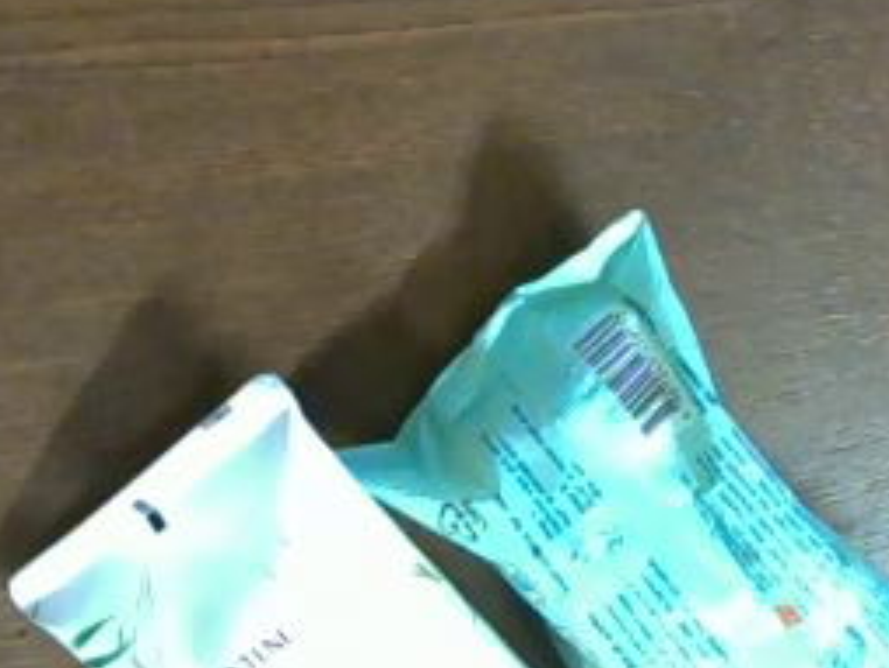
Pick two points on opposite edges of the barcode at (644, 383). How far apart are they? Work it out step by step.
Real size ≈ 2.4 cm
Opposite edges: (595, 322), (672, 417)
Apparent size = √((672 − 595)² + (417 − 322)²) = 122 px
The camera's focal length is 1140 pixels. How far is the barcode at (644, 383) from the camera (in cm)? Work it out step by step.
Distance from the camera = focal length × real size ÷ apparent size = 1140 × 2.4 ÷ 122 = 22.4 cm
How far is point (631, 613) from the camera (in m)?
0.214
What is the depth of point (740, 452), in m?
0.222
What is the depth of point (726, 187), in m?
0.246
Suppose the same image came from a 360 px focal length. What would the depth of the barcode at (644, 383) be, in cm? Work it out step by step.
Distance from the camera = focal length × real size ÷ apparent size = 360 × 2.4 ÷ 122 = 7.1 cm
